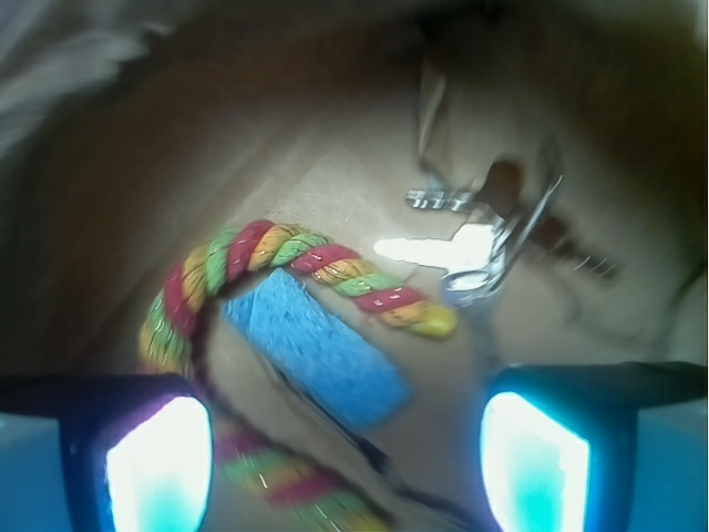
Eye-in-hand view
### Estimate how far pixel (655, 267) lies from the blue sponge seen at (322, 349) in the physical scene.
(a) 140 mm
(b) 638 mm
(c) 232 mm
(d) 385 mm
a

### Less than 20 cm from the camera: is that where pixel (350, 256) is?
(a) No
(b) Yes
b

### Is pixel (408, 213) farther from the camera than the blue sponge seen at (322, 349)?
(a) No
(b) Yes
b

